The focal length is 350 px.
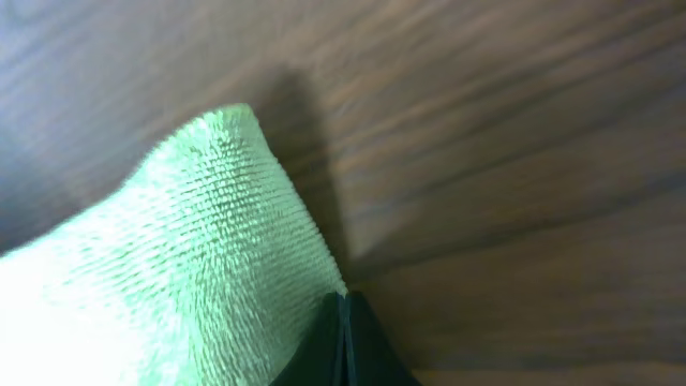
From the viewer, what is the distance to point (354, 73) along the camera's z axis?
103 millimetres

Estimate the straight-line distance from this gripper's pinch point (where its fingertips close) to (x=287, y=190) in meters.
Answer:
0.039

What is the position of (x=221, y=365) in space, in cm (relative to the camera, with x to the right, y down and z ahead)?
(-3.1, 4.6, 9.1)

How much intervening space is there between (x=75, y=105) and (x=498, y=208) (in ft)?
0.648

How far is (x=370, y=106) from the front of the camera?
101mm

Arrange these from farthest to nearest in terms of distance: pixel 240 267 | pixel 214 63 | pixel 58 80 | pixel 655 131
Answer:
pixel 58 80
pixel 214 63
pixel 240 267
pixel 655 131

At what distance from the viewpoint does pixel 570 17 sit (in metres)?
0.079

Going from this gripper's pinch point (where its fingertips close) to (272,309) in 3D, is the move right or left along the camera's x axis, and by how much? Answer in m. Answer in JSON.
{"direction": "left", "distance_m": 0.018}

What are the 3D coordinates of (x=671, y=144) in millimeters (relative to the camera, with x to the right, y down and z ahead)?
(68, -10, 71)

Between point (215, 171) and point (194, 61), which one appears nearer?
point (215, 171)

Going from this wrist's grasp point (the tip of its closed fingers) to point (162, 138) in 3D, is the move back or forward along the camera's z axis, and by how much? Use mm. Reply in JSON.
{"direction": "forward", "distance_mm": 46}

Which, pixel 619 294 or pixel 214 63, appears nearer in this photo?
pixel 619 294

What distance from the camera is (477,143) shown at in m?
0.087

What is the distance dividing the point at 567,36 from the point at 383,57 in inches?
1.77

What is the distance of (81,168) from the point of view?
0.167 m

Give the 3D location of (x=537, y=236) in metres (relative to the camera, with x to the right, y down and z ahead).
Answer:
(0.046, 0.011, 0.081)

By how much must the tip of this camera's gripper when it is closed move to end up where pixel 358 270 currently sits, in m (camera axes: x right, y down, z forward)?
(0.006, -0.012, 0.006)

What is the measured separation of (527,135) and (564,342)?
0.048 metres

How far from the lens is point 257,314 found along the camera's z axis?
92 mm

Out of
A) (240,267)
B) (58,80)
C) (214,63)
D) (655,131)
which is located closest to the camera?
(655,131)

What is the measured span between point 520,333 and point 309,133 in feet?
0.259

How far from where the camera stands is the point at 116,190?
154 millimetres

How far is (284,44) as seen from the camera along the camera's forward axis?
0.378 ft

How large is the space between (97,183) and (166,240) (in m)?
0.096

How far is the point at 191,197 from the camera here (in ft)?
0.306

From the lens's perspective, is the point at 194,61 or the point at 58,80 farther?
the point at 58,80
